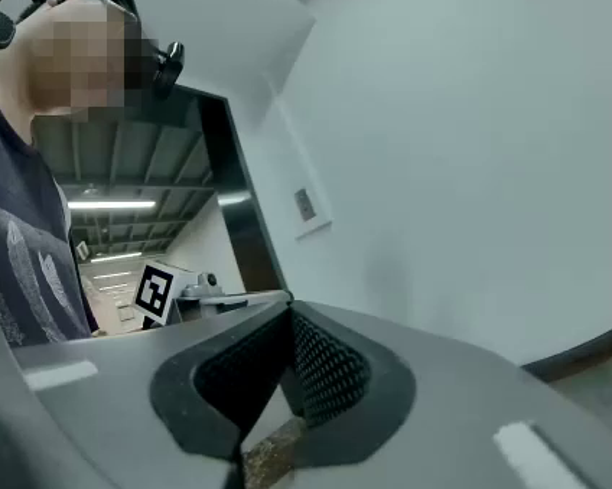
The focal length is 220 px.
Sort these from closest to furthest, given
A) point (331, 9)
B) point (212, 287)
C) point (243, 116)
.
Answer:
point (212, 287) < point (331, 9) < point (243, 116)

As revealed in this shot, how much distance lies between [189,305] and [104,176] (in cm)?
314.8

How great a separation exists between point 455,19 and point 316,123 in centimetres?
94.6

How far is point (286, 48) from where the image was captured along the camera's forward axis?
1160 millimetres

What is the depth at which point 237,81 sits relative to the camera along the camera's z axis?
1.30m

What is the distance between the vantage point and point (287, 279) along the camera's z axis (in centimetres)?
160.1

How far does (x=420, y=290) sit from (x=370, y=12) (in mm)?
1550

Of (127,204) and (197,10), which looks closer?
(197,10)

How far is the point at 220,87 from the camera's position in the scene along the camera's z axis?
1.29 meters

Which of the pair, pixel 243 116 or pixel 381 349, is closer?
pixel 381 349

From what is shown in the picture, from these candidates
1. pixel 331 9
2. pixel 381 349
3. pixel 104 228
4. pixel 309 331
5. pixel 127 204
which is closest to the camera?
pixel 381 349

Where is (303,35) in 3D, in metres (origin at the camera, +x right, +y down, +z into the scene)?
(0.006, -1.445, 1.089)

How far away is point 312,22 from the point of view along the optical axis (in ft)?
3.34

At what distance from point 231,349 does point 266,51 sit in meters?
1.76

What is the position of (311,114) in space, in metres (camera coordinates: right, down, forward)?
(0.040, -0.811, 1.211)

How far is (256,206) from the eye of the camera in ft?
5.06

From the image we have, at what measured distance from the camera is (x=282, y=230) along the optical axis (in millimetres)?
1529

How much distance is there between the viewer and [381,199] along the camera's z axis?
1063 mm

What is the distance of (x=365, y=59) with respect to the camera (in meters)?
0.90

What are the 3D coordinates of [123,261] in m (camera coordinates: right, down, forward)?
(-4.242, 0.604, 4.258)

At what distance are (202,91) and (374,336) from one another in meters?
1.83

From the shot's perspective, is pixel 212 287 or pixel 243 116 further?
pixel 243 116

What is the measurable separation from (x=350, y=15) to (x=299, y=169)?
106.1cm
